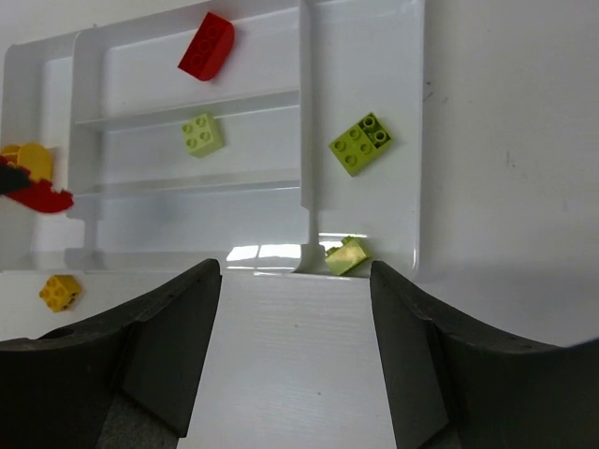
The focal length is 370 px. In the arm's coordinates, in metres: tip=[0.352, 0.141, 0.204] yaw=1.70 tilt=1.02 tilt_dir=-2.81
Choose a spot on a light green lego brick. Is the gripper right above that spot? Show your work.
Light green lego brick: at (342, 259)
Spot straight below the gripper: (370, 267)
Gap right in the image ≈ -0.017 m
Gap up in the image ≈ 0.006 m
Image right, in the arm's axes = (cos(yaw), sin(yaw)) = (cos(1.70), sin(1.70)) = (-0.129, 0.992)
Image up, in the arm's axes = (-sin(yaw), cos(yaw)) = (-0.992, -0.129)
Move = gap right · image right + gap up · image up = -0.017 · (-0.129, 0.992) + 0.006 · (-0.992, -0.129) = (-0.004, -0.018) m
Goal = tip + move = (0.352, 0.141) + (-0.004, -0.018) = (0.348, 0.123) m
Length of the move = √((-0.004)² + (-0.018)²) = 0.018 m
Lined up (within 0.02 m)? 0.018 < 0.02, so yes
